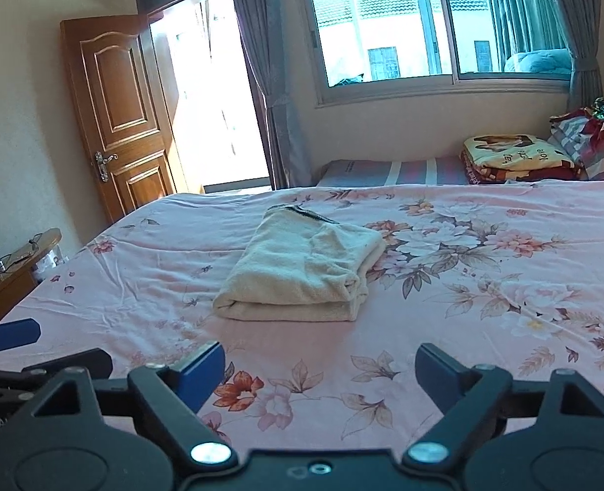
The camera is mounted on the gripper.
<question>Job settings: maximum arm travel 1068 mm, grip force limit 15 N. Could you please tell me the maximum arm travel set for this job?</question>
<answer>1068 mm</answer>
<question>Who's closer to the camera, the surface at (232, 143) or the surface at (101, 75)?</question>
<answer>In this photo, of the surface at (232, 143) and the surface at (101, 75), the one closer to the camera is the surface at (101, 75).</answer>
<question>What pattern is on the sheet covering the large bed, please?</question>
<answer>A floral pattern with leaves</answer>
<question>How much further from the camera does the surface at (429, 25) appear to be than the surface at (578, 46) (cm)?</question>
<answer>The distance from the camera to the surface at (429, 25) exceeds that to the surface at (578, 46) by 44 cm.</answer>
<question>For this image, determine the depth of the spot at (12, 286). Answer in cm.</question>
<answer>The camera sees the spot at (12, 286) at a depth of 138 cm.</answer>
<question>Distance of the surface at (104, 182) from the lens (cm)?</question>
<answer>The surface at (104, 182) lies at roughly 216 cm from the camera.</answer>
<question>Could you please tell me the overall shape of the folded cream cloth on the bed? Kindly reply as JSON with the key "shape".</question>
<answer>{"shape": "rectangular"}</answer>
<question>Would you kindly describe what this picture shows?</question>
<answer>A gripper is in front of a bed with a folded cloth on it, in a room with an open door, curtains and a window.</answer>
